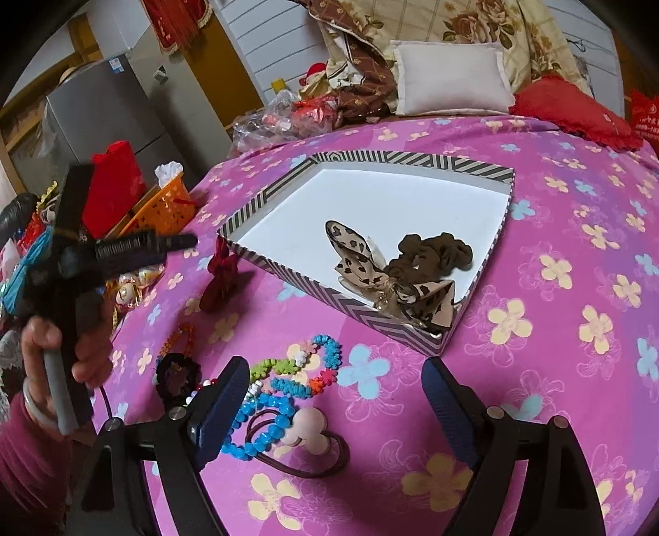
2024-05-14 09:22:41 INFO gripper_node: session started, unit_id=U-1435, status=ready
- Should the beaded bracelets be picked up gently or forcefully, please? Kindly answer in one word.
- Gently
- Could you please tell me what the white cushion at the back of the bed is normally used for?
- It is normally used for resting the head or for supporting the body comfortably.
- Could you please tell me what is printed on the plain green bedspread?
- It's actually pink-purple, with printed flowers.
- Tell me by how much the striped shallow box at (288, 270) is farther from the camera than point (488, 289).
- 1.6 inches
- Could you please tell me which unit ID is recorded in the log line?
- The unit ID recorded in the log line is U-1435.
